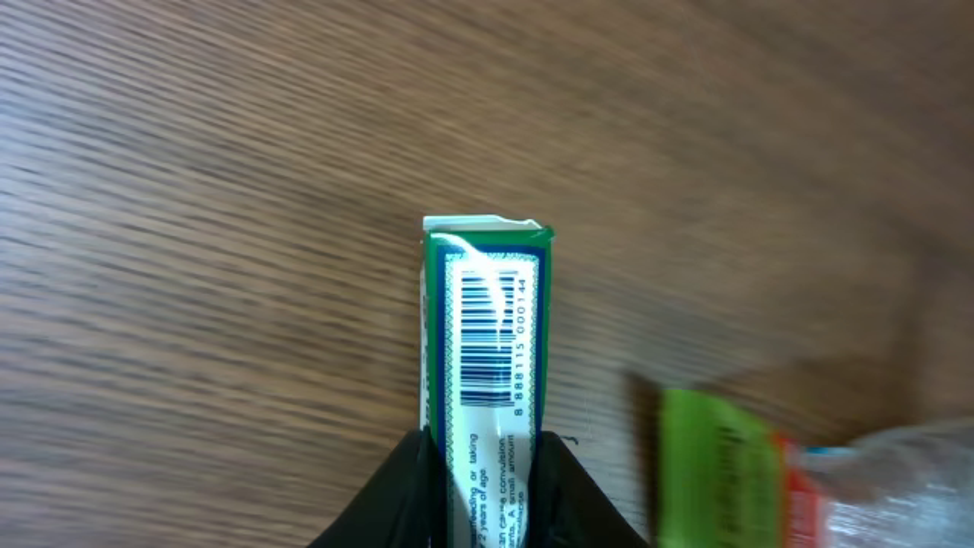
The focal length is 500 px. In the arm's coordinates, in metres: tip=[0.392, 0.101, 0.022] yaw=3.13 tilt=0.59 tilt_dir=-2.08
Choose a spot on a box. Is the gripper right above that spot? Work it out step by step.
Box: pixel (484, 347)
Where the gripper would land: (481, 454)
Error right in the image ≈ -0.005 m
Error up in the image ≈ 0.022 m
Image right, in the arm's axes = (cos(yaw), sin(yaw)) = (cos(3.13), sin(3.13)) = (-1.000, 0.012)
Image up, in the arm's axes = (-sin(yaw), cos(yaw)) = (-0.012, -1.000)
Move = error right × image right + error up × image up = -0.005 × (-1.000, 0.012) + 0.022 × (-0.012, -1.000) = (0.005, -0.022) m
Target = tip + move = (0.392, 0.101) + (0.005, -0.022) = (0.397, 0.079) m
Length of the move = √(0.005² + (-0.022)²) = 0.023 m
Lined up (within 0.02 m)? 0.023 ≥ 0.02, so no
